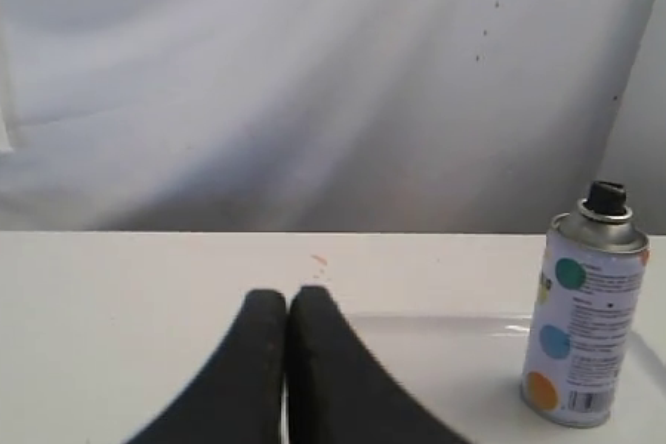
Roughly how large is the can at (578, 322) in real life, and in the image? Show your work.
Actual size ≈ 17.1 cm
Endpoints: (555, 422), (612, 184)
Apparent size = √((612 - 555)² + (422 - 184)²) = 245 px
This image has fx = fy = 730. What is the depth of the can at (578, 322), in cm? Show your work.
Depth = focal length · actual size / apparent size = 730 · 17.1 / 245 = 51.0 cm
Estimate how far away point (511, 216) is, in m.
1.01
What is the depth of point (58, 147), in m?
0.92
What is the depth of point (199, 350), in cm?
57.7
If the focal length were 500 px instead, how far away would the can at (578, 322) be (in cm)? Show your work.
Depth = focal length · actual size / apparent size = 500 · 17.1 / 245 = 34.9 cm
